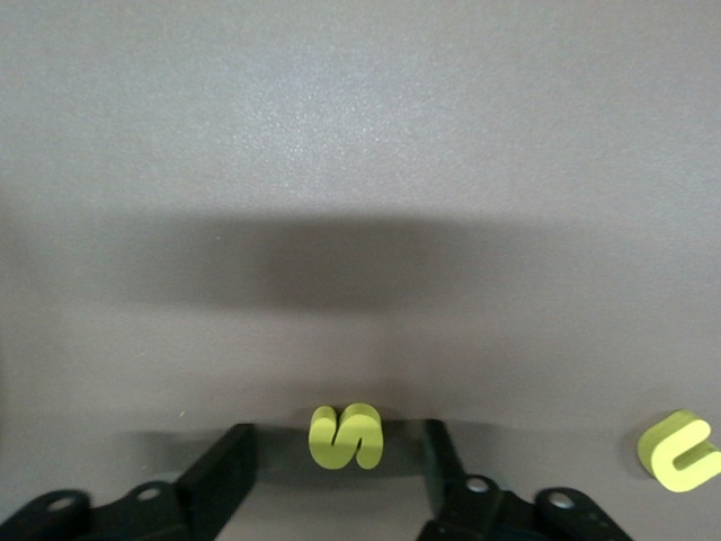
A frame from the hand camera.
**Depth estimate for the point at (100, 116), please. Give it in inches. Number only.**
5.0

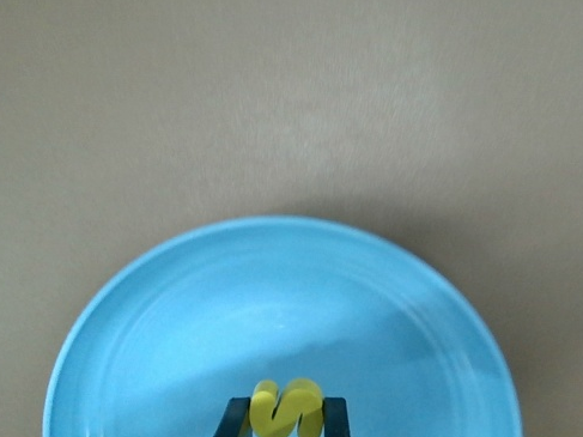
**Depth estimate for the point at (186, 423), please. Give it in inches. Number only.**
8.0

